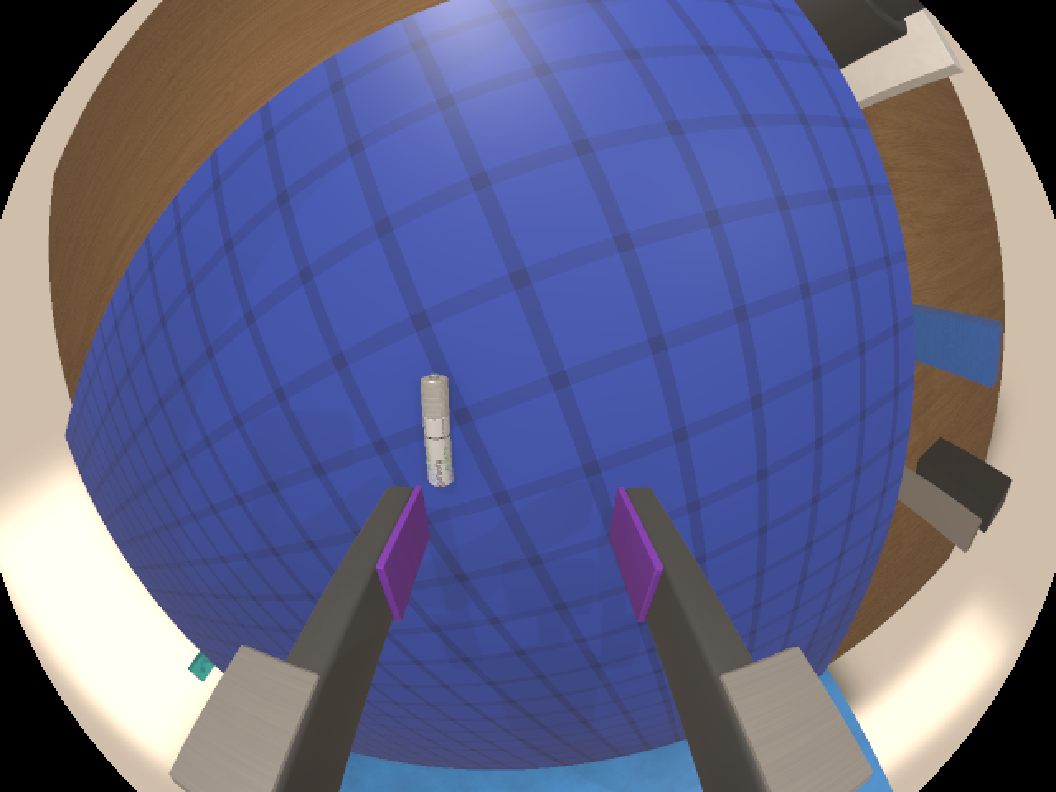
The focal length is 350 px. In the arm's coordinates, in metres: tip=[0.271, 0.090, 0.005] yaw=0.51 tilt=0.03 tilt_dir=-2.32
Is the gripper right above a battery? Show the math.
Battery: pixel (438, 429)
Going straight down, the gripper lands at: (521, 481)
Error right in the image ≈ -0.031 m
Error up in the image ≈ 0.027 m
Image right, in the arm's axes = (cos(yaw), sin(yaw)) = (cos(0.51), sin(0.51)) = (0.873, 0.488)
Image up, in the arm's axes = (-sin(yaw), cos(yaw)) = (-0.488, 0.873)
Move = error right · image right + error up · image up = -0.031 · (0.873, 0.488) + 0.027 · (-0.488, 0.873) = (-0.040, 0.008) m
New position = tip + move = (0.271, 0.090) + (-0.040, 0.008) = (0.231, 0.098) m
Length of the move = √((-0.040)² + 0.008²) = 0.041 m
Lined up (within 0.02 m)? 0.041 ≥ 0.02, so no
